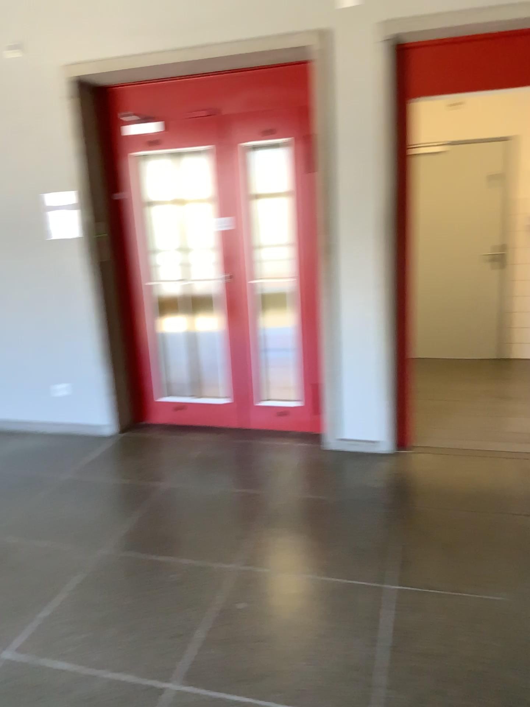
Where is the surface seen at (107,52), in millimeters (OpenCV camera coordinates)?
(-964, -1810, 3631)

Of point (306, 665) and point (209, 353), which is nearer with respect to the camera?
point (306, 665)

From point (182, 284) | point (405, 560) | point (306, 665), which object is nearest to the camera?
point (306, 665)

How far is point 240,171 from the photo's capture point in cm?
382

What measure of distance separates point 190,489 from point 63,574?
0.91m

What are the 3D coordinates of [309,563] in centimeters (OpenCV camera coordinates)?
(20, 96, 258)

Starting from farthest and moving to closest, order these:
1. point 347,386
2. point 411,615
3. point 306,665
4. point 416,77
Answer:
1. point 347,386
2. point 416,77
3. point 411,615
4. point 306,665

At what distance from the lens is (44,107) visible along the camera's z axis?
386 cm

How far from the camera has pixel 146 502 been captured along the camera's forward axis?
3209 mm

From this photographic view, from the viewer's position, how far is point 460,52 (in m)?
3.15

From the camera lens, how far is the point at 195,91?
12.4ft

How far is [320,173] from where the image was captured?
3.54 m

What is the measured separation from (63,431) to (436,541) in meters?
2.88

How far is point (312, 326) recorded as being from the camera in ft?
12.9

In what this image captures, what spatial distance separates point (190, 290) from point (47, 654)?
8.26ft

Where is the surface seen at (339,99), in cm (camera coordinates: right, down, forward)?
(43, -139, 332)

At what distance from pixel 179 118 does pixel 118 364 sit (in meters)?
1.76

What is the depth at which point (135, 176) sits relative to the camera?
4035 mm

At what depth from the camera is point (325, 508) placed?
305 cm

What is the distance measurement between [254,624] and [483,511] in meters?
1.36

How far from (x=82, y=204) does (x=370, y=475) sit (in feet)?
8.31

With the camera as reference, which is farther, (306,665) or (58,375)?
(58,375)
